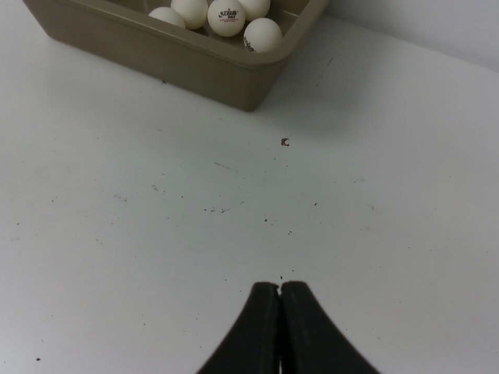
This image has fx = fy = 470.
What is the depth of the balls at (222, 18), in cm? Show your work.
Physical size ≈ 3.9 cm
Opposite edges: (207, 18), (245, 18)
Size in pixels = 245 − 207 = 38 px
Distance from the camera = focal length × physical size ÷ size in pixels = 470 × 3.9 ÷ 38 = 48.2 cm
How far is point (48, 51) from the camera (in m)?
0.481
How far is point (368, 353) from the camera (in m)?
0.336
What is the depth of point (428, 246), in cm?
39.0
